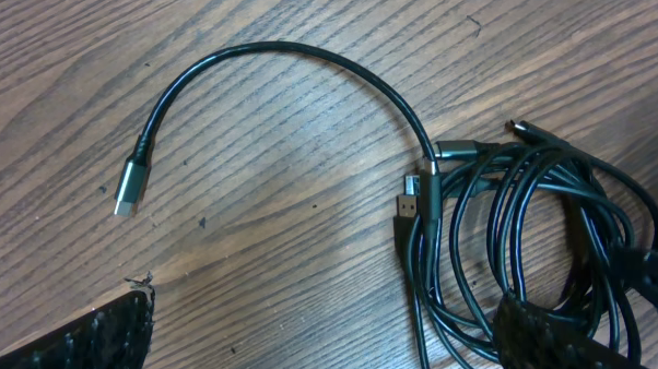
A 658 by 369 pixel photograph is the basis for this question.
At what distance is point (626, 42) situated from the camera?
0.21 metres

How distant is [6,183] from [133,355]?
17.0 centimetres

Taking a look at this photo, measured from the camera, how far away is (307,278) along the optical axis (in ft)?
0.66

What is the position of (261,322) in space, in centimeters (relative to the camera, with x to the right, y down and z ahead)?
(-3.8, 7.9, 20.1)

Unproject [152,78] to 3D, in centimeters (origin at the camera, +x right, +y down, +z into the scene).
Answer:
(-9.6, -5.8, 19.3)

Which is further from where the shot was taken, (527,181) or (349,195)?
(349,195)

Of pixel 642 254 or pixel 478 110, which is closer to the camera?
pixel 642 254

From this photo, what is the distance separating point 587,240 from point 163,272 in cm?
23.6

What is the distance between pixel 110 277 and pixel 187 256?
1.73 inches

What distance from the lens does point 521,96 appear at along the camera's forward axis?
20.5cm

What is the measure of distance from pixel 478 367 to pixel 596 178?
0.13 m

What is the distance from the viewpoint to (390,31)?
0.653ft

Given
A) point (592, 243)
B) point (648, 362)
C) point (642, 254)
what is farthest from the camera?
point (648, 362)

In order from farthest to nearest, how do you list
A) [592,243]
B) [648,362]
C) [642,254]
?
[648,362]
[592,243]
[642,254]

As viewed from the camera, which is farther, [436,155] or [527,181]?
[436,155]

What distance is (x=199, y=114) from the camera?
195 millimetres

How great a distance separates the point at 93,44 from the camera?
0.625 ft

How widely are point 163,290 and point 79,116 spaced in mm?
106

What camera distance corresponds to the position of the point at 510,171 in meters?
0.18

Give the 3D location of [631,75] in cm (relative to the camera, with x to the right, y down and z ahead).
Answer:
(17.8, -6.4, 20.8)

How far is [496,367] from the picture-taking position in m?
0.21

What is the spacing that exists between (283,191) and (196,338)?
0.320 feet

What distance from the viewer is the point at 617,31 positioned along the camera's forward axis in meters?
0.21
